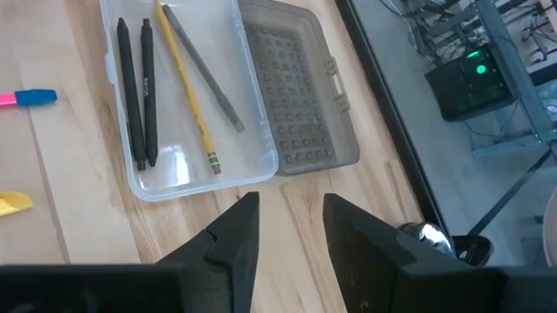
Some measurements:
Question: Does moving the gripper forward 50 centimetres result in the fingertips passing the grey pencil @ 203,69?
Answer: yes

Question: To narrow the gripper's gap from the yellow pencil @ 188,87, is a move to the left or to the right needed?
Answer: left

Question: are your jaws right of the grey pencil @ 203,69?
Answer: yes

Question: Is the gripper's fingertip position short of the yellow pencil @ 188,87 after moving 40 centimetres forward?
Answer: no

